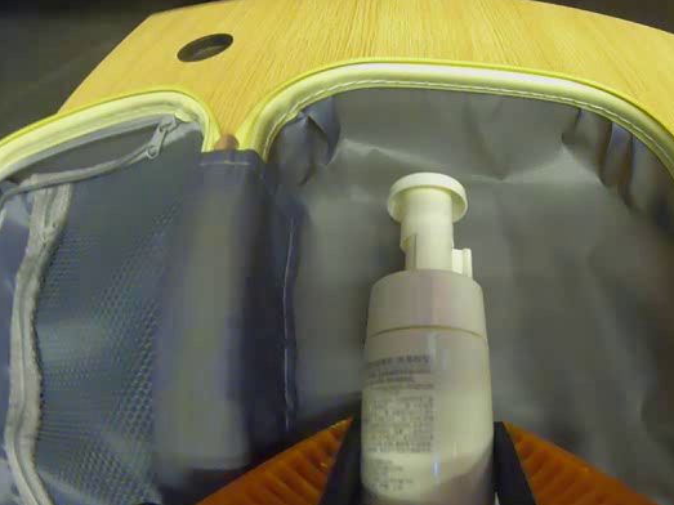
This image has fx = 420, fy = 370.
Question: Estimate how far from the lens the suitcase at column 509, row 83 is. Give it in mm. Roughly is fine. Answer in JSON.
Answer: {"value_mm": 182}

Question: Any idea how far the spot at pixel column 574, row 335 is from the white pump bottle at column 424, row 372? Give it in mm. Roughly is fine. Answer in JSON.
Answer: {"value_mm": 94}

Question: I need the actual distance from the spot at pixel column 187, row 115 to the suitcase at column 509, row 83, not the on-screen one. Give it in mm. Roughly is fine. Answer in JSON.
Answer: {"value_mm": 175}

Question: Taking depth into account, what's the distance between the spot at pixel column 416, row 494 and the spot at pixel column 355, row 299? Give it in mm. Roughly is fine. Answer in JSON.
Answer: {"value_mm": 103}

